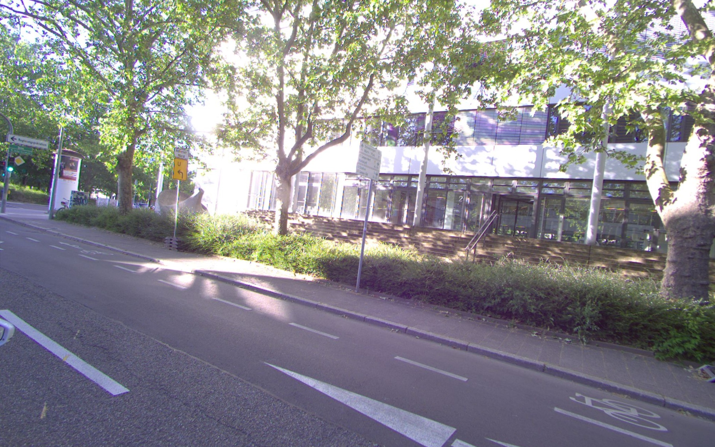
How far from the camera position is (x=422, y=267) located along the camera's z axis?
9227mm

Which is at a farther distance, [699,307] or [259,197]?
[259,197]

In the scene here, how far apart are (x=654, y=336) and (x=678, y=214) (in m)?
2.26

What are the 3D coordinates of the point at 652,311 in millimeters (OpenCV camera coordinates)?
(5113, 1302, 6390)

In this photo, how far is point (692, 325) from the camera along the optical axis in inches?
236

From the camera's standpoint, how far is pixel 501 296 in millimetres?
7690

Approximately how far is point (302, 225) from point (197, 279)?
37.6 feet

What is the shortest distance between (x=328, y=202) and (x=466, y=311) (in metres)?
29.3

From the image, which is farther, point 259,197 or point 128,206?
point 259,197

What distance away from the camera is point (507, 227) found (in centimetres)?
5913

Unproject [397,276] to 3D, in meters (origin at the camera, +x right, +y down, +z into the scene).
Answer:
(0.92, 1.00, 8.96)

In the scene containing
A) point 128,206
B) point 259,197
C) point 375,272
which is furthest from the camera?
point 259,197

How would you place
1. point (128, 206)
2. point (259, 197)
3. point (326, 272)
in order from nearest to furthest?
point (326, 272), point (128, 206), point (259, 197)

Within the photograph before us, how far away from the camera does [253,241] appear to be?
1233 cm

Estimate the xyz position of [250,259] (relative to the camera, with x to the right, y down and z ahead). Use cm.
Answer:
(-347, 81, 1175)

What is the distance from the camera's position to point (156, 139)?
22.0 meters

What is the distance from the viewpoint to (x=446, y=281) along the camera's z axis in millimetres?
8593

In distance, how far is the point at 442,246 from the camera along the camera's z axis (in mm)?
15973

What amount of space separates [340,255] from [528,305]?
5.07m

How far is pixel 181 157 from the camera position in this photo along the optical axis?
43.1ft

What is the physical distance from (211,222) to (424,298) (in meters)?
8.45

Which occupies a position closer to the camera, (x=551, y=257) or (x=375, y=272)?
(x=375, y=272)

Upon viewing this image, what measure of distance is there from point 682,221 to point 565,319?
8.78ft
